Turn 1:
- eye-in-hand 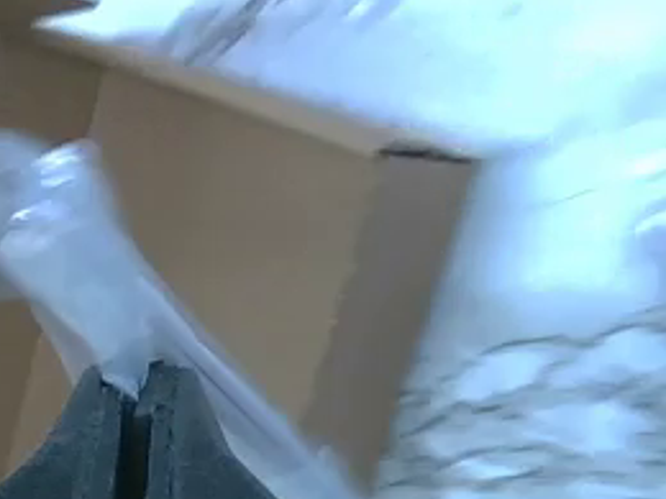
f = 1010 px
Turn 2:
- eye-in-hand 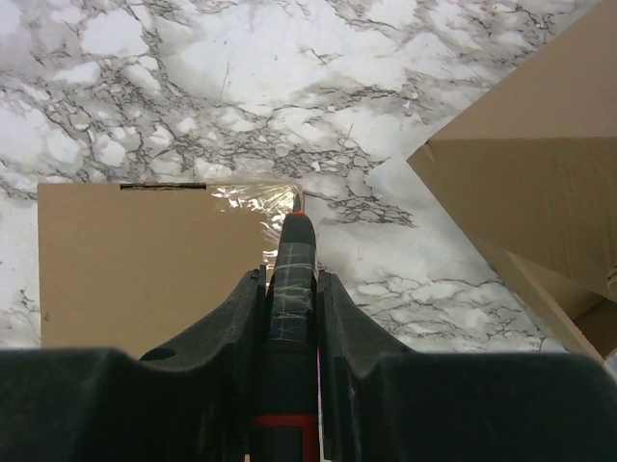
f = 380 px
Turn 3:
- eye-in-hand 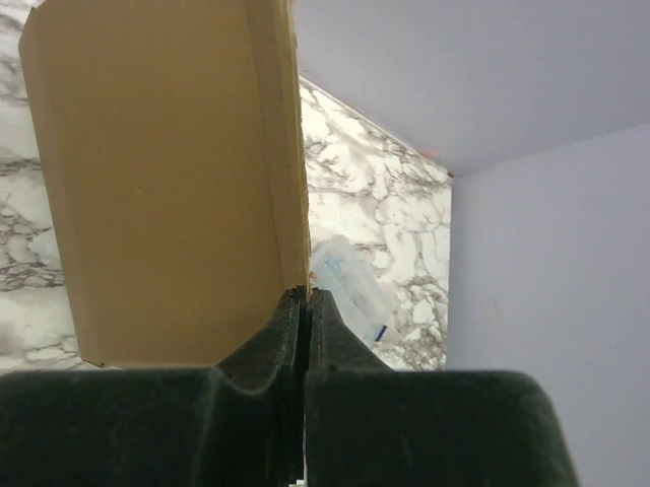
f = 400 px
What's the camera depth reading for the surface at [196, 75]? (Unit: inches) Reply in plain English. In this image, the depth of the surface at [196, 75] is roughly 6.2 inches.
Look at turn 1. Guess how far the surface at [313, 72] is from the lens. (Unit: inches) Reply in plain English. The distance from the camera to the surface at [313, 72] comes out to 15.1 inches.
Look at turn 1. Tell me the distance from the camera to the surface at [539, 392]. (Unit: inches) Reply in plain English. In camera coordinates, the surface at [539, 392] has a depth of 13.5 inches.
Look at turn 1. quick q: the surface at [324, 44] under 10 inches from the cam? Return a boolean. false
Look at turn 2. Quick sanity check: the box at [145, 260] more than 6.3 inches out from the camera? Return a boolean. true
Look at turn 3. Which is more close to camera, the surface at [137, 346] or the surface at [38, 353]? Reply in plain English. When the surface at [137, 346] and the surface at [38, 353] are compared by distance to the camera, the closer is the surface at [137, 346].
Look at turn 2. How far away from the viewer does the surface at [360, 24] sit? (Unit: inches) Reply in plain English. The surface at [360, 24] sits 11.8 inches from the camera.
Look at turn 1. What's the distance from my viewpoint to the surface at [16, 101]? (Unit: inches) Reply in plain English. Looking through the camera, the surface at [16, 101] is about 14.9 inches away.
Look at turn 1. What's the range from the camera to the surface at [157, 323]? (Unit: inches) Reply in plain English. The z-distance from the camera to the surface at [157, 323] is 5.9 inches.
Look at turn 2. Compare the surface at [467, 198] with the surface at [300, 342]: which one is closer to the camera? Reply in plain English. Depth-wise, of the surface at [467, 198] and the surface at [300, 342], the nearer is the surface at [300, 342].
